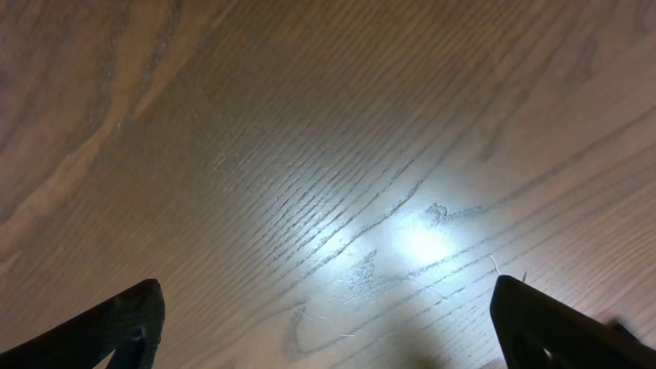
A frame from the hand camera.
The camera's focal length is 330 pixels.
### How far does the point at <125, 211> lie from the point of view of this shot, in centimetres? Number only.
23.5

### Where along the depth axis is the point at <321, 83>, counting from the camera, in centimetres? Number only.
20.5

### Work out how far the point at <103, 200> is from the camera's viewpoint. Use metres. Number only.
0.231

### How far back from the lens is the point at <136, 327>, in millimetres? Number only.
83

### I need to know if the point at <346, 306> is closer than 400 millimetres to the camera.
yes

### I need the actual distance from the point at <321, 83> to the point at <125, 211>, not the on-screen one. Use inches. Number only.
6.5

